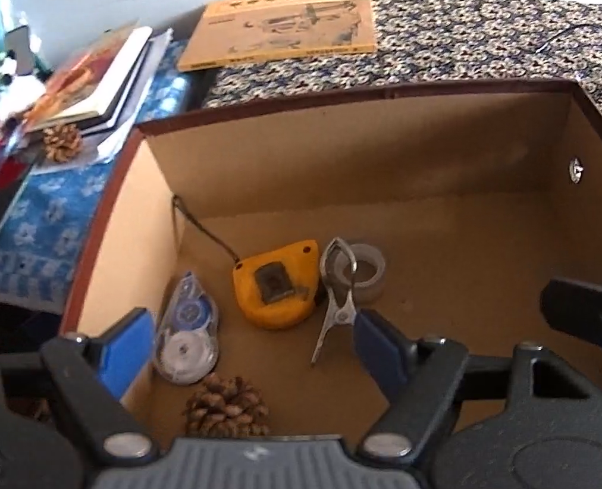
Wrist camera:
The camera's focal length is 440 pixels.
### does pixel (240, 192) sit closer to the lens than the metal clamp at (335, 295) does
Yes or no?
no

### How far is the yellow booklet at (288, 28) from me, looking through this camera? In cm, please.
roughly 54.7 cm

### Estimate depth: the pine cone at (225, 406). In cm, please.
roughly 23.7 cm

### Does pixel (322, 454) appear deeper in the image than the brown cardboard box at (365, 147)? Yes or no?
no

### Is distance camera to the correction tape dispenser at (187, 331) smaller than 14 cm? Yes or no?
no

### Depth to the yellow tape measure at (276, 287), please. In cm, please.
roughly 31.0 cm

